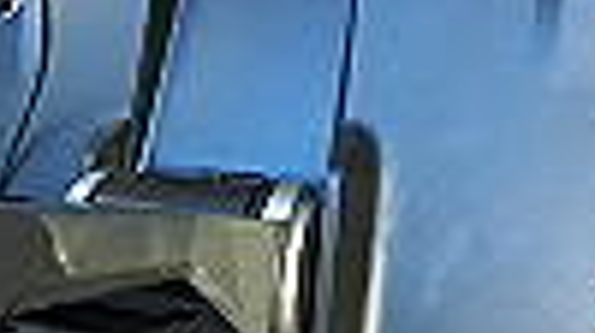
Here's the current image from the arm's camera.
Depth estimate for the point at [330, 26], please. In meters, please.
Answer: The point at [330, 26] sits about 0.490 m away.
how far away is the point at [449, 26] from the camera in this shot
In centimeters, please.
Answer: 42.5 cm or so.
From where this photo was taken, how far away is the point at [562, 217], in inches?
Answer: About 14.9 in.
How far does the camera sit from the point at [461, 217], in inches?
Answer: 15.4 in.
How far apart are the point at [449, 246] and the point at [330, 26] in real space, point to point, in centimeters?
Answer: Estimated: 22.4 cm.
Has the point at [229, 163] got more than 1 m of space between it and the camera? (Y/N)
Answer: N
